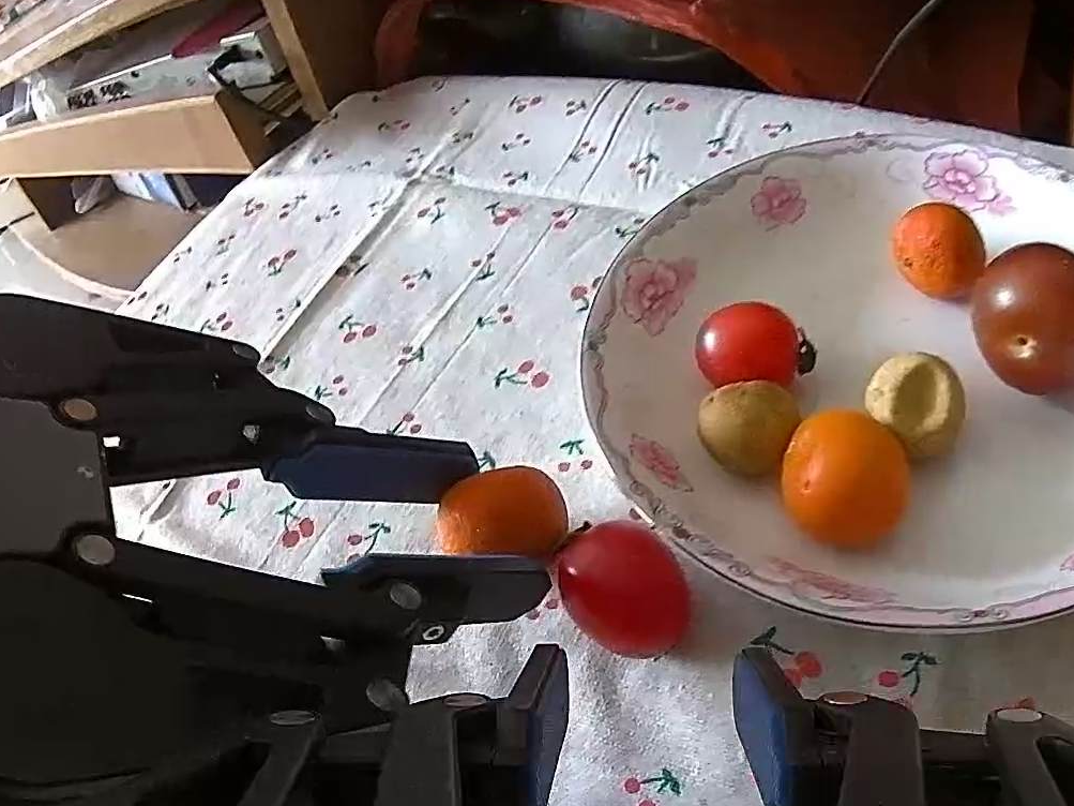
Where, left or right, would the large dark red fruit located at (x=1037, y=304) be in a left-right mirrored copy of the picture?
[A] right
[B] left
=> B
A vertical line starts at the photo's centre and slides sideways. To cross the small orange fruit located at (x=847, y=468) before reaching a side edge, which way should it slide, left or right?
[A] left
[B] right
=> B
To put the large dark red fruit located at (x=1037, y=304) at the image centre by sliding the object itself, should it move right or left?
[A] left
[B] right
=> A
